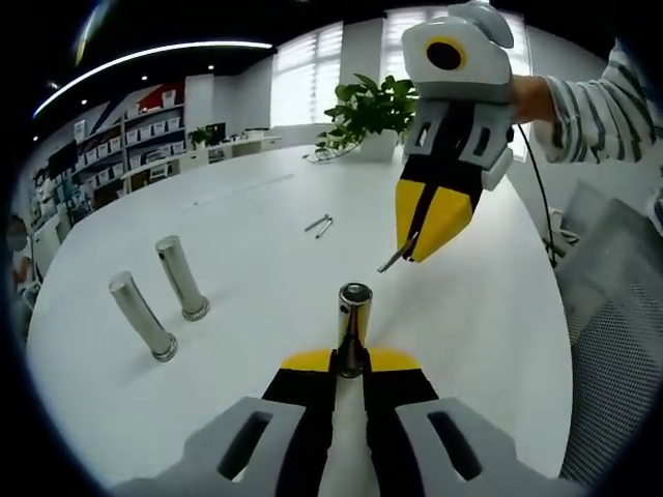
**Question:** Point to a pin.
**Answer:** (352, 309)

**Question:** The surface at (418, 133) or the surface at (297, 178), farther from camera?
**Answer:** the surface at (297, 178)

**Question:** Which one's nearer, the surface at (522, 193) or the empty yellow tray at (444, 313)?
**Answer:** can't see any empty yellow tray

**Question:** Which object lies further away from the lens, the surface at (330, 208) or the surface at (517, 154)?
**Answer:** the surface at (517, 154)

